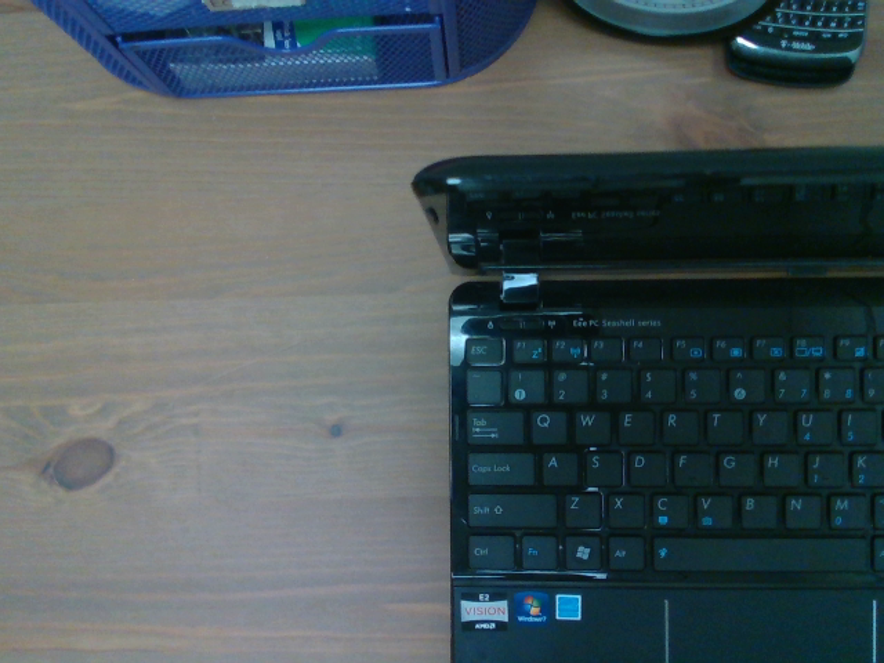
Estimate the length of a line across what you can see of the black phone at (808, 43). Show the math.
True size ≈ 5.7 cm
Edge pixels: (729, 43), (863, 43)
Apparent size = 863 - 729 = 134 px
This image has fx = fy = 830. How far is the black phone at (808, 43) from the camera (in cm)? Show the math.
Distance = focal length · true size / apparent size = 830 · 5.7 / 134 = 35.3 cm
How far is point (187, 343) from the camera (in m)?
0.38
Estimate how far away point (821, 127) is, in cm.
38.0
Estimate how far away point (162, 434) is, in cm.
37.6
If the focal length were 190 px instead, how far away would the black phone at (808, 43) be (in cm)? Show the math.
Distance = focal length · true size / apparent size = 190 · 5.7 / 134 = 8.1 cm
